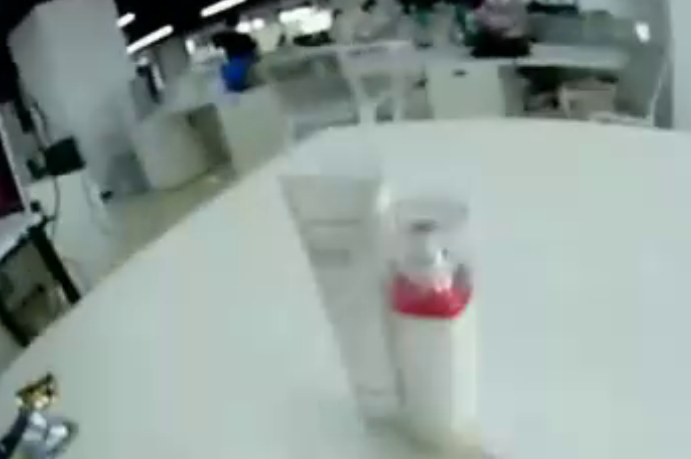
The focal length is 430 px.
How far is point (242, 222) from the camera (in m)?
0.679
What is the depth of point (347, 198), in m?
0.211
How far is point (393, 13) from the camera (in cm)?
374.4
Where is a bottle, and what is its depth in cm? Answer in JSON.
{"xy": [434, 311], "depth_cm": 20.5}
